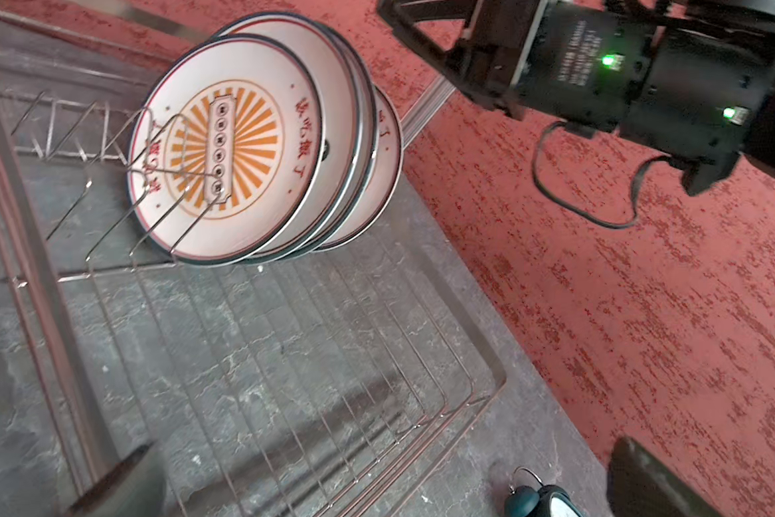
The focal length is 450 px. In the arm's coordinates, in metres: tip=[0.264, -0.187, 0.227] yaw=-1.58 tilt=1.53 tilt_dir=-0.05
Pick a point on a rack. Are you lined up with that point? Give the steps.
Rack: pixel (309, 377)
Where the gripper would land if it went straight down: below the picture
Error right in the picture ≈ 0.093 m
Error up in the picture ≈ 0.220 m
Picture right, in the arm's axes = (cos(yaw), sin(yaw)) = (cos(-1.58), sin(-1.58)) = (-0.009, -1.000)
Picture up, in the arm's axes = (-sin(yaw), cos(yaw)) = (1.000, -0.009)
Move = error right × picture right + error up × picture up = 0.093 × (-0.009, -1.000) + 0.220 × (1.000, -0.009) = (0.219, -0.095) m
Target = tip + move = (0.264, -0.187) + (0.219, -0.095) = (0.483, -0.282) m
Length of the move = √(0.219² + (-0.095)²) = 0.239 m
Lined up (within 0.02 m)? 0.239 ≥ 0.02, so no
